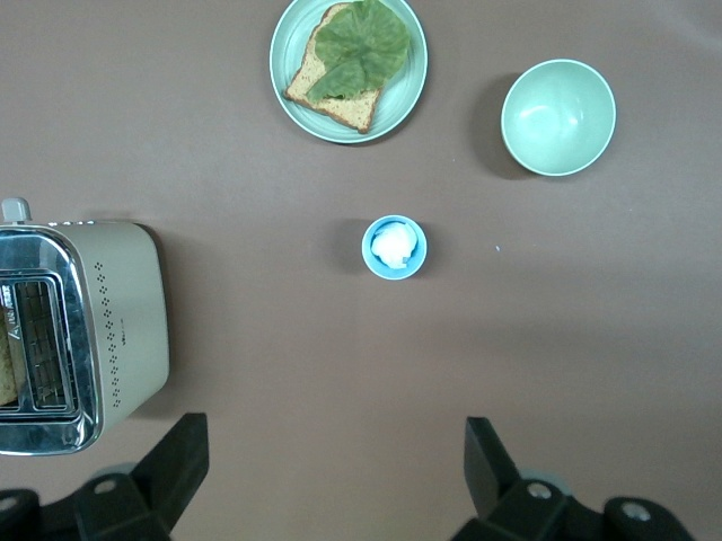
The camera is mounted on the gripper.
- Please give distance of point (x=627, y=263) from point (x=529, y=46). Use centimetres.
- 31.5 centimetres
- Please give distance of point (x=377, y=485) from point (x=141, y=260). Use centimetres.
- 46.2 centimetres
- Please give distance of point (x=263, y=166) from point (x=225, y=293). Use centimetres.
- 18.6 centimetres
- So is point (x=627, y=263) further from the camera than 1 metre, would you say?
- Nope
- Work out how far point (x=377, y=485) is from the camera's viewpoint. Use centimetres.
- 65.4 centimetres
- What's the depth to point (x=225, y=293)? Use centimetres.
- 61.8 centimetres
